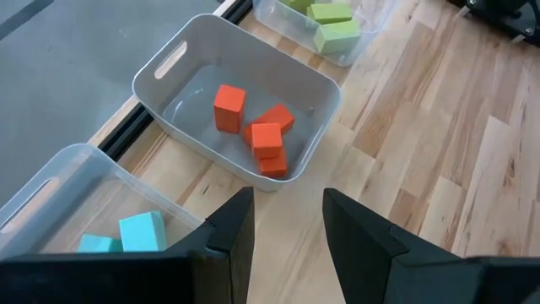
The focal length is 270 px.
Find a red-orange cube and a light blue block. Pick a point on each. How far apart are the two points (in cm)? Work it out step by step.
Red-orange cube: at (228, 104), depth ≈ 29.8 cm
Light blue block: at (143, 236), depth ≈ 25.2 cm
Offset in the image plane ≈ 14.8 cm
Depth offset = 29.8 − 25.2 = 4.6 cm
Distance = √(offset in the image plane² + depth offset²) = √(14.8² + 4.6²) = 15.5 cm
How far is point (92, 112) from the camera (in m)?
1.243
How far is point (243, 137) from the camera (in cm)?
34.1
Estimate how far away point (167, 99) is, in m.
0.344
